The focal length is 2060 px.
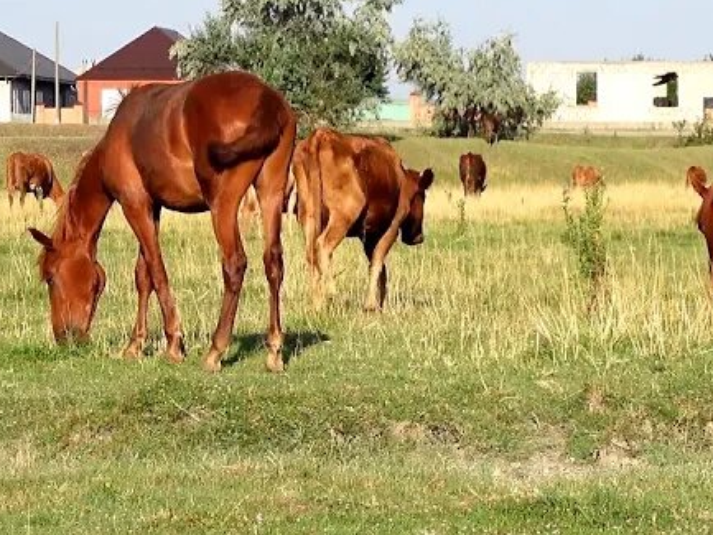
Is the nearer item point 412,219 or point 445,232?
point 412,219

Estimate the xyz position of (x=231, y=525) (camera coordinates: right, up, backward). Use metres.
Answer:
(-0.55, -1.14, -9.06)

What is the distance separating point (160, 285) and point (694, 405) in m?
4.01

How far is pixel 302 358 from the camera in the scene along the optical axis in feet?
46.4

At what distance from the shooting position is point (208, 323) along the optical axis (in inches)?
649

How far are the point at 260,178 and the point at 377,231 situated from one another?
17.6 ft

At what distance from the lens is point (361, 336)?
50.5ft

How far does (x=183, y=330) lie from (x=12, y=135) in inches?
1900

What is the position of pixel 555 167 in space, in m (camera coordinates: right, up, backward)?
(5.74, 2.89, -59.36)

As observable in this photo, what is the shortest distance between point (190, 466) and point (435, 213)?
23152 mm

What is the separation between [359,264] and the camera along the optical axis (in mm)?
21909

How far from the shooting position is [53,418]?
11.7m

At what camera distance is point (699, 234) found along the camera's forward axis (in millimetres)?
28747

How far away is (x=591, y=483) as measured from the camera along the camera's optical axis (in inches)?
396

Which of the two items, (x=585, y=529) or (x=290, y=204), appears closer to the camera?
(x=585, y=529)

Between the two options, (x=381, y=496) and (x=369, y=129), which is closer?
(x=381, y=496)

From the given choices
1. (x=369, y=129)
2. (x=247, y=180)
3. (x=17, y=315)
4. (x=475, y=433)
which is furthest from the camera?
(x=369, y=129)

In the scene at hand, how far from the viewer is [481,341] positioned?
568 inches

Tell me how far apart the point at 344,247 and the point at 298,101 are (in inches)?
1616

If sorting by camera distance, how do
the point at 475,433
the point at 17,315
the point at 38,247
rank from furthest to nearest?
the point at 38,247, the point at 17,315, the point at 475,433

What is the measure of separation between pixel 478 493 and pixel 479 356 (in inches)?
149

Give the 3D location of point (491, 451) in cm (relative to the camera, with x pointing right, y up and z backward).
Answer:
(75, -102, -1135)

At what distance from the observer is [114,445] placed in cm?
1132
